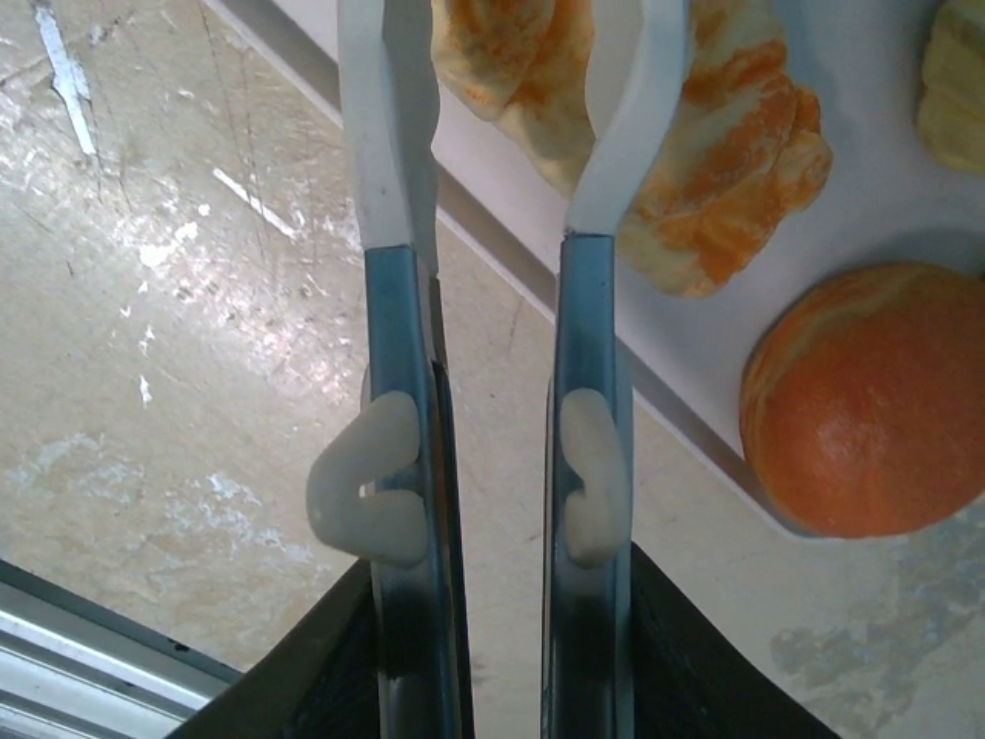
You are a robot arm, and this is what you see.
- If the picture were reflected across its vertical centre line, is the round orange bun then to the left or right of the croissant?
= left
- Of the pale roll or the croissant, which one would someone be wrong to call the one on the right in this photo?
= the croissant
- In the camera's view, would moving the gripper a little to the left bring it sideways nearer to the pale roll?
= no
